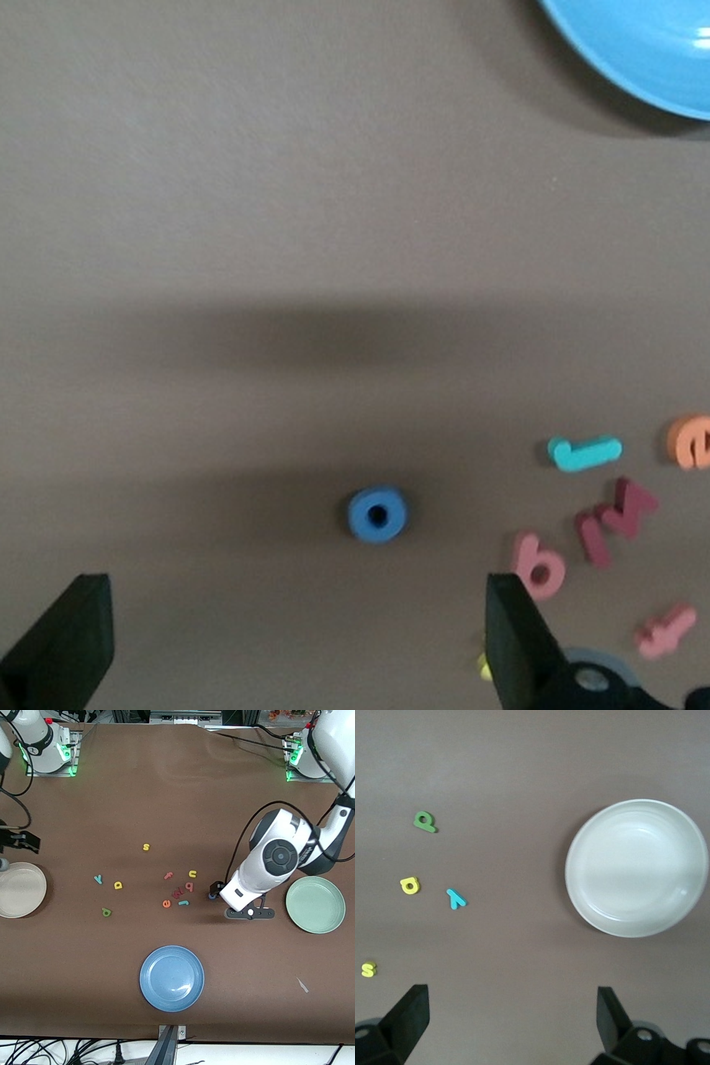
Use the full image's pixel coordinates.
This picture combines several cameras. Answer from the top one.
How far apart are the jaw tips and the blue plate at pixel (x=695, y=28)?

27.1 centimetres.

